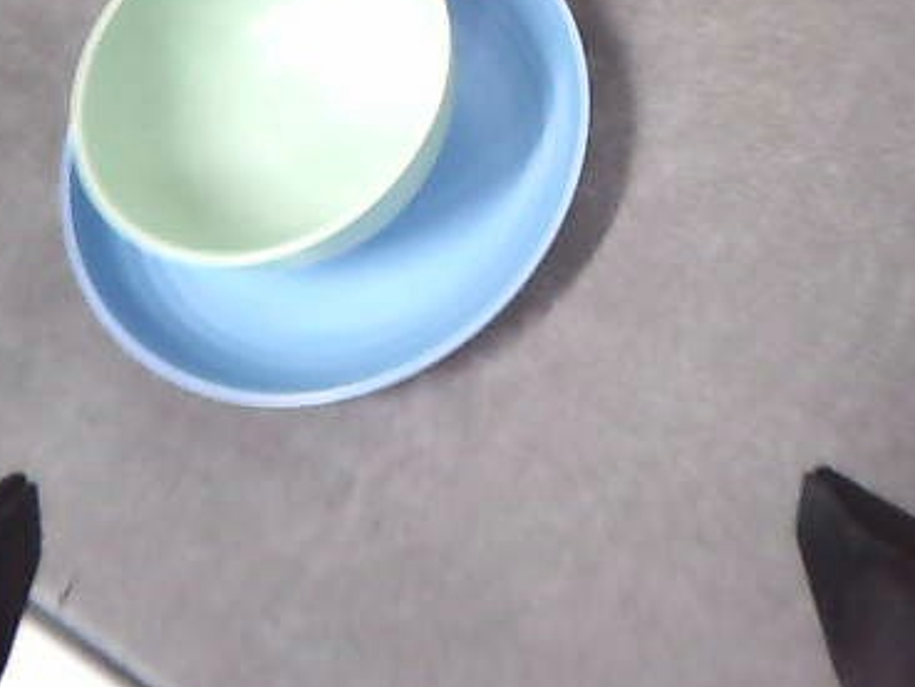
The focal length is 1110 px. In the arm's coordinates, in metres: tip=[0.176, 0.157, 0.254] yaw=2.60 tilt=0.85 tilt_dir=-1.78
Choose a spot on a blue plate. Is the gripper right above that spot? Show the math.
Blue plate: at (326, 331)
Going straight down, the gripper lands at: (697, 658)
Gap right in the image: about -0.114 m
Gap up in the image: about 0.106 m
Image right, in the arm's axes = (cos(yaw), sin(yaw)) = (cos(2.60), sin(2.60)) = (-0.857, 0.516)
Image up, in the arm's axes = (-sin(yaw), cos(yaw)) = (-0.516, -0.857)
Move = gap right * image right + gap up * image up = -0.114 * (-0.857, 0.516) + 0.106 * (-0.516, -0.857) = (0.043, -0.150) m
Target = tip + move = (0.176, 0.157) + (0.043, -0.150) = (0.219, 0.007) m
Length of the move = sqrt(0.043^2 + (-0.150)^2) = 0.156 m
Lined up (within 0.02 m)? 0.156 >= 0.02, so no
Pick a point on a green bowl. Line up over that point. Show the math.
Green bowl: at (259, 117)
Going straight down, the gripper lands at: (697, 658)
Gap right in the image: about -0.140 m
Gap up in the image: about 0.190 m
Image right, in the arm's axes = (cos(yaw), sin(yaw)) = (cos(2.60), sin(2.60)) = (-0.857, 0.516)
Image up, in the arm's axes = (-sin(yaw), cos(yaw)) = (-0.516, -0.857)
Move = gap right * image right + gap up * image up = -0.140 * (-0.857, 0.516) + 0.190 * (-0.516, -0.857) = (0.022, -0.235) m
Target = tip + move = (0.176, 0.157) + (0.022, -0.235) = (0.198, -0.078) m
Length of the move = sqrt(0.022^2 + (-0.235)^2) = 0.236 m
Lined up already (within 0.02 m)? 0.236 >= 0.02, so no
